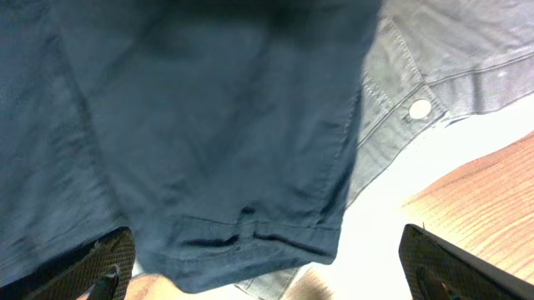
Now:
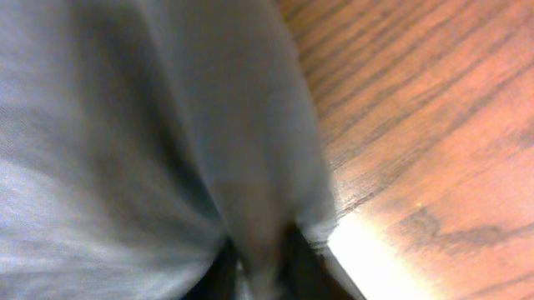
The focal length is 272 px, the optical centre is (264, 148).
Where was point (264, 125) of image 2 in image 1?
[269, 127]
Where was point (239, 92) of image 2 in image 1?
[259, 116]
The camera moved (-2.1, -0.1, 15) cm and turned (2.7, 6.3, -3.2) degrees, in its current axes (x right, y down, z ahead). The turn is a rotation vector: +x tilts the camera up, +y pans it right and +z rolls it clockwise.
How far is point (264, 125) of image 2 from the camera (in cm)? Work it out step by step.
Match in image 1: (269, 127)
Lens distortion: small
Corrected for the turn = (269, 127) rotated by (-2.7, -6.3, 3.2) degrees = (240, 139)
Shift in x = 240 - 264 = -24 px
Pixels from centre = 240 - 264 = -24 px
Depth = (focal length · move right - pixels from centre · move ahead) / shift = (272 · (-2.1) - (-24) · 15) / (-24) = (-571.2 - (-360)) / (-24) = -211.2 / (-24) = 8.8 cm
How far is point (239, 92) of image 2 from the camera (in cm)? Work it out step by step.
Match in image 1: (259, 116)
Lens distortion: small
Corrected for the turn = (259, 116) rotated by (-2.7, -6.3, 3.2) degrees = (230, 128)
Shift in y = 128 - 92 = 36 px
Pixels from centre = 128 - 148 = -20 px
Depth = (focal length · move down - pixels from centre · move ahead) / shift = (272 · (-0.1) - (-20) · 15) / 36 = (-27.2 - (-300)) / 36 = 272.8 / 36 = 7.6 cm
